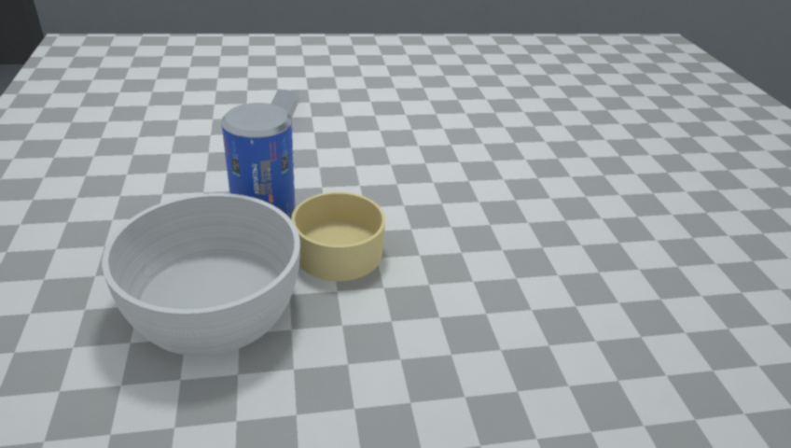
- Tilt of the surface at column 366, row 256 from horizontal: 88°
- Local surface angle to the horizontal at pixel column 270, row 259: 67°
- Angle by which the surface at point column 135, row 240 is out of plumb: 6°
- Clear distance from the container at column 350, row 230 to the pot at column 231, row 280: 0.010 m
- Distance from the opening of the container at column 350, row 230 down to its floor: 0.034 m
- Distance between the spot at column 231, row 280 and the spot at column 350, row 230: 0.133 m
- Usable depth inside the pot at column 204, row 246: 0.059 m
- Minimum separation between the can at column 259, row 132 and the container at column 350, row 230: 0.018 m
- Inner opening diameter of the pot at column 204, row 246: 0.150 m
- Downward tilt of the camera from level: 37°
